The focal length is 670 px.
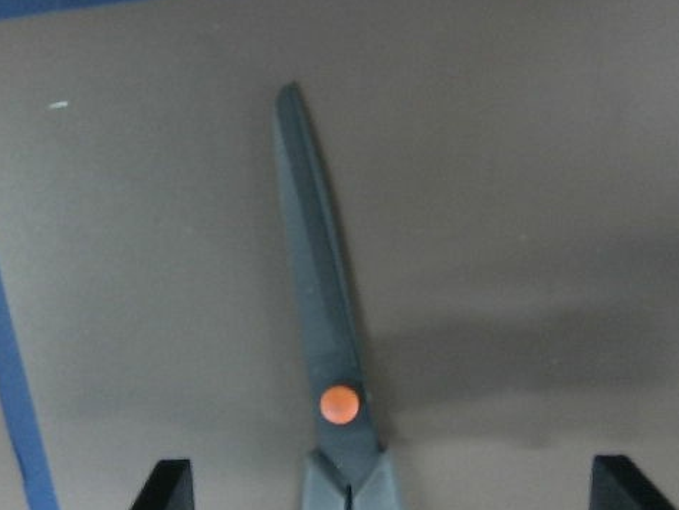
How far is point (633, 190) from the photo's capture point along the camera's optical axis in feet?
0.518

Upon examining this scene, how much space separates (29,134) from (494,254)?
0.122 meters

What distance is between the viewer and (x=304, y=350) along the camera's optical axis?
0.568ft

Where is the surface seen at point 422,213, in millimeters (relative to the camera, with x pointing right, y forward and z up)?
(20, 165, 10)

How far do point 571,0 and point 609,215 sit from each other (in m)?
0.050

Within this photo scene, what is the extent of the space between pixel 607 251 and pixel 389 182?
5.5 centimetres

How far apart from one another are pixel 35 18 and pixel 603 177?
143 millimetres

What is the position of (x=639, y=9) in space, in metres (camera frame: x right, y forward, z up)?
(0.067, 0.150, 0.055)

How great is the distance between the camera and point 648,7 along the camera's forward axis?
0.150 metres

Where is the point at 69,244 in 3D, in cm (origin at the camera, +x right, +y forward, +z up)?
(-7.2, 17.7, 0.3)

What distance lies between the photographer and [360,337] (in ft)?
0.567

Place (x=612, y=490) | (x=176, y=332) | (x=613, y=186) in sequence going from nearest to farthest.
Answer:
(x=612, y=490), (x=613, y=186), (x=176, y=332)

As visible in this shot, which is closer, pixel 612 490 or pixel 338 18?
pixel 612 490

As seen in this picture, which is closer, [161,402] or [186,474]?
[186,474]

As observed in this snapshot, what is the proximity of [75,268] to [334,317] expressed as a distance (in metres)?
0.071

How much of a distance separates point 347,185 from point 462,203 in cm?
2.9

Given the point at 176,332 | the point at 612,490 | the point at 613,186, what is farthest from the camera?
the point at 176,332

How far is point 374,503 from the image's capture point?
17.7cm

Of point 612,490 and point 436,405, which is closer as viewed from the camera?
point 612,490

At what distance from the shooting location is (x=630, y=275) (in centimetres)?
16.2

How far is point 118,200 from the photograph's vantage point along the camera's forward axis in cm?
17.3

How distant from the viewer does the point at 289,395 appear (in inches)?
7.01

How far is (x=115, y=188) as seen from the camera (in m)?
0.172
